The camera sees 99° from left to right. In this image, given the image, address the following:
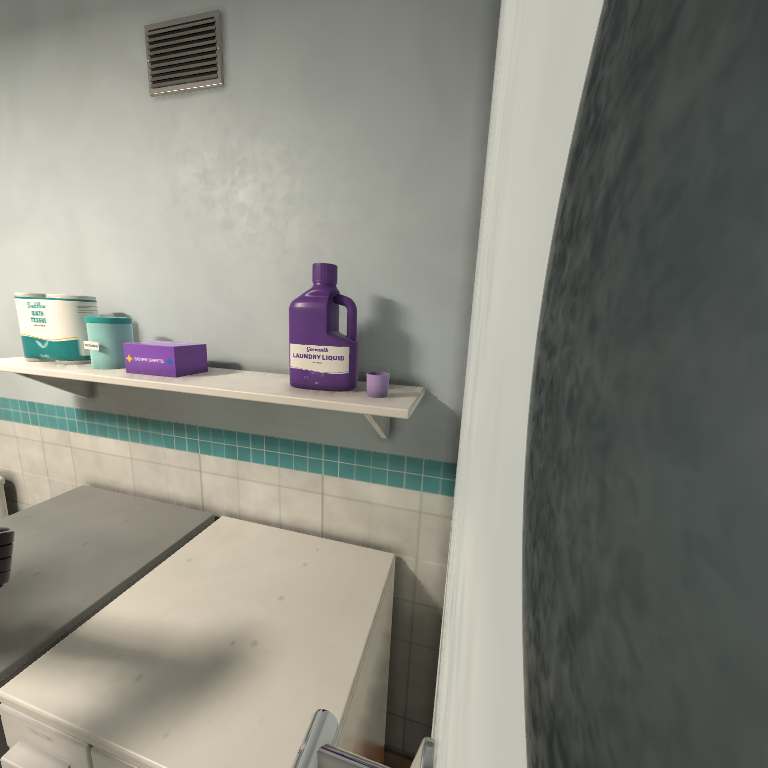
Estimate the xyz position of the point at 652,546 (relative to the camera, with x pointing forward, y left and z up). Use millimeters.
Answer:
(202, -168, -102)

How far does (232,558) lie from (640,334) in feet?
3.412

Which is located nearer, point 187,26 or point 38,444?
point 187,26

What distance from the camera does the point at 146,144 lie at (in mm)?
935

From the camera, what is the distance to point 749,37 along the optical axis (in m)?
0.163

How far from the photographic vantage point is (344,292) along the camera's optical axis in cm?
86.4

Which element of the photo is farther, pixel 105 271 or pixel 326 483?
pixel 105 271

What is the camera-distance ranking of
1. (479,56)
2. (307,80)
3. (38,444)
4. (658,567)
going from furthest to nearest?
(38,444), (307,80), (479,56), (658,567)

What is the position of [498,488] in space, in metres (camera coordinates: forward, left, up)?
(0.027, -0.010, -0.009)

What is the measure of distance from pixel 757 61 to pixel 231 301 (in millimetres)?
1022

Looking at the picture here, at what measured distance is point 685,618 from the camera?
16.9cm

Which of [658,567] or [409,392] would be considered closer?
[658,567]

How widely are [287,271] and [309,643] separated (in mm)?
888

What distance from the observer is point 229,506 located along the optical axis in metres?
1.094

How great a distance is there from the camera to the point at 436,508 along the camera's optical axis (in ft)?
2.973

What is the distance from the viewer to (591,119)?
1.313 ft

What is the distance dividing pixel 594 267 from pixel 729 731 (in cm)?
35.0

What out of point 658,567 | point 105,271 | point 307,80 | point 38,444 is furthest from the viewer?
point 38,444

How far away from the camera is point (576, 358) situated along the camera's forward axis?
1.225ft

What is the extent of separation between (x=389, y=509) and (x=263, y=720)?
498mm

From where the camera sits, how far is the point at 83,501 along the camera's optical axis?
1.131 meters

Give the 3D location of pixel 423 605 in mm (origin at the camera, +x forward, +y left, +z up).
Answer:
(972, -119, -666)

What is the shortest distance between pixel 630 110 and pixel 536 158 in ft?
1.353
